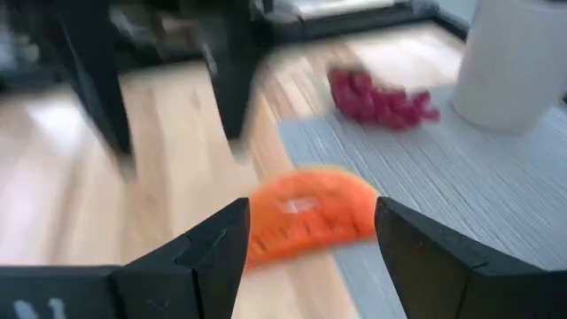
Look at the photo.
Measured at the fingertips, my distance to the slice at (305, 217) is 13 cm.
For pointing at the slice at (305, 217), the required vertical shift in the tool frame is down.
